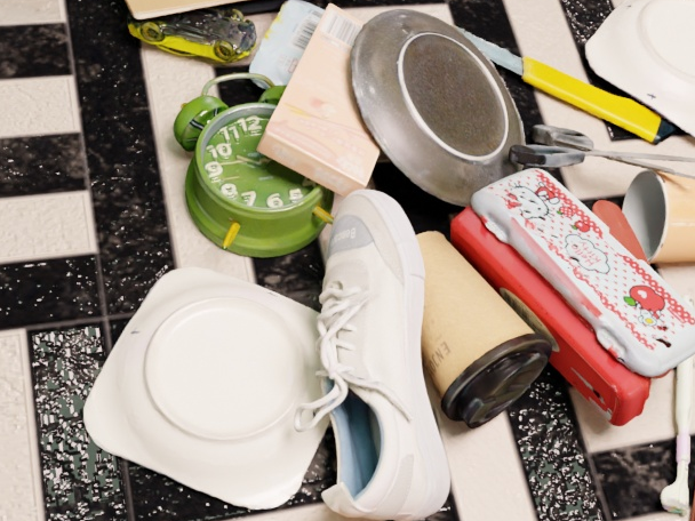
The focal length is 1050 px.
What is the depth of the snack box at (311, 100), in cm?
81.4
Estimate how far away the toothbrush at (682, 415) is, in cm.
82.8
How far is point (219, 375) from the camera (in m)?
0.731
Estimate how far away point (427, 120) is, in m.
0.831
